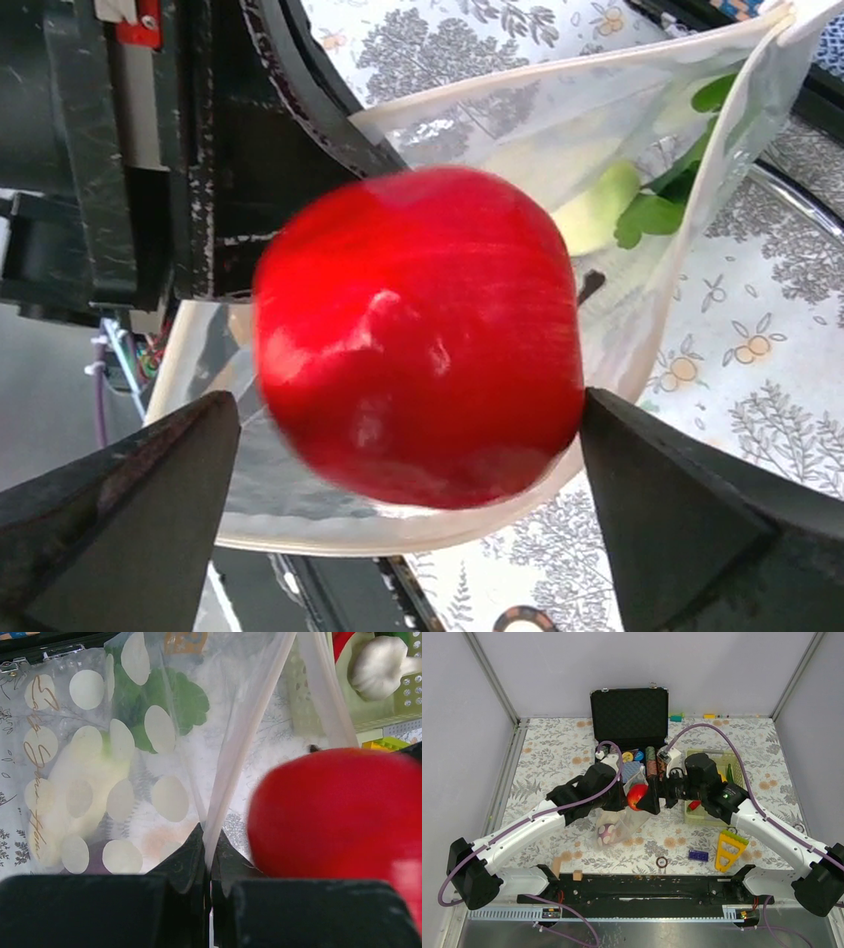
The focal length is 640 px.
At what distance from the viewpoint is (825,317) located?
0.304m

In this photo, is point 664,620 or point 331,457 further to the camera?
point 331,457

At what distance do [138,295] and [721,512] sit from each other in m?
0.134

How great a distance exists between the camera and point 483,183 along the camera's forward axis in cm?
13.7

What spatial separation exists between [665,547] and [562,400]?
36mm

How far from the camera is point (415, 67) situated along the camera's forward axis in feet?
1.466

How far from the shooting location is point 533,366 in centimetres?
12.4

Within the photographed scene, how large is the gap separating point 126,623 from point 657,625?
8.1cm

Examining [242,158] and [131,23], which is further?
[242,158]

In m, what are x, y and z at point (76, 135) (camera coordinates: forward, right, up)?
(0.126, -0.068, 0.036)

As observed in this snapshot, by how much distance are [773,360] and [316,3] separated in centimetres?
41.8

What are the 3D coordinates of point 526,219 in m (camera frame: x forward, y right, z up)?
(0.133, 0.022, 0.020)

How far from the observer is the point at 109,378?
0.550m

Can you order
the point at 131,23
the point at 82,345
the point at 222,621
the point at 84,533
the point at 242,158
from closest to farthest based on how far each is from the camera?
1. the point at 84,533
2. the point at 131,23
3. the point at 242,158
4. the point at 222,621
5. the point at 82,345

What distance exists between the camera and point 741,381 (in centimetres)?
31.7

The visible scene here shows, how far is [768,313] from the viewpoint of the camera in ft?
1.037

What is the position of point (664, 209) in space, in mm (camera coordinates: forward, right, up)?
(271, 101, 45)

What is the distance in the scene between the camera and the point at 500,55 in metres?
0.415

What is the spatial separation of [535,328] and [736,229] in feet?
0.826

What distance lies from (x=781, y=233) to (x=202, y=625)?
446mm

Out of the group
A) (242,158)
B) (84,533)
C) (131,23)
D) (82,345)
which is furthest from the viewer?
(82,345)

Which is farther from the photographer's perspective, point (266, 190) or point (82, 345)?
point (82, 345)

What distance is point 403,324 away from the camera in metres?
0.118
